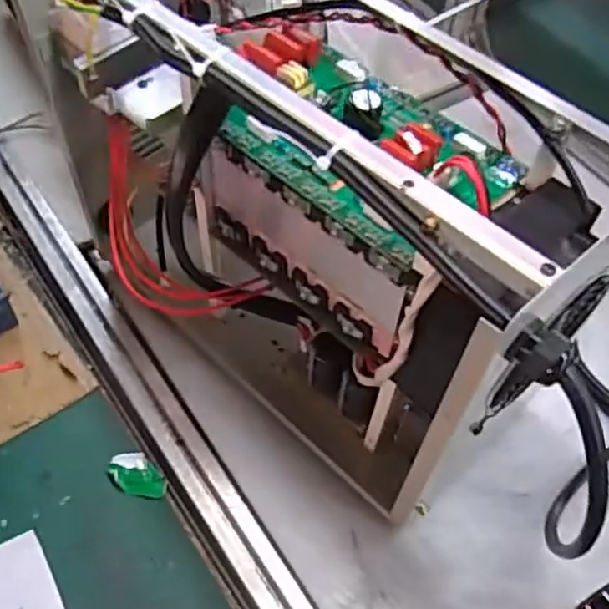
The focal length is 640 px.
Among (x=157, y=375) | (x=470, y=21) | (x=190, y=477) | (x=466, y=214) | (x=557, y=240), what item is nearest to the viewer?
(x=466, y=214)

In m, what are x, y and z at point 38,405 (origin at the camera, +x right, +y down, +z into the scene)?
(-0.260, 0.101, 0.600)

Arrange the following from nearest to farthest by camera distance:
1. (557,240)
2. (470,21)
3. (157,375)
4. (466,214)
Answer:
(466,214) < (557,240) < (157,375) < (470,21)

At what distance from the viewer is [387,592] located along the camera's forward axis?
515 millimetres

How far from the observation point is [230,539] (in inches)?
21.21

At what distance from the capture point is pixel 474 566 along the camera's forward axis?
0.529m

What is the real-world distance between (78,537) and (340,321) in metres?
0.290

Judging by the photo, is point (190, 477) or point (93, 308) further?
point (93, 308)

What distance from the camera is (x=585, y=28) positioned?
1113 millimetres

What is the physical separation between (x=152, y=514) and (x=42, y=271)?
328mm

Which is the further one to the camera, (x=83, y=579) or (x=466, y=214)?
(x=83, y=579)

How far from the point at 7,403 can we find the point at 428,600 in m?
0.435

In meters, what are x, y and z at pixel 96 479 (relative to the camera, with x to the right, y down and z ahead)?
(-0.191, 0.162, 0.553)

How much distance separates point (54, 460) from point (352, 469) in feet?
0.922

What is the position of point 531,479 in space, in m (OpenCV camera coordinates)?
(0.215, 0.170, 0.593)

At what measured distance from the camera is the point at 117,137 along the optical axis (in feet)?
1.999

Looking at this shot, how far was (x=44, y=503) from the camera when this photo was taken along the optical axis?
0.540m

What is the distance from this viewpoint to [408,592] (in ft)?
1.685

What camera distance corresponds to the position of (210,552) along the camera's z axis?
0.520m

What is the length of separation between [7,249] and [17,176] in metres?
0.147

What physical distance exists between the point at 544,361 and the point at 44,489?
0.443 m

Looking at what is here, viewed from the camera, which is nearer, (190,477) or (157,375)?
(190,477)

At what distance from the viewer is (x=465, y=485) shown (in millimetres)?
580
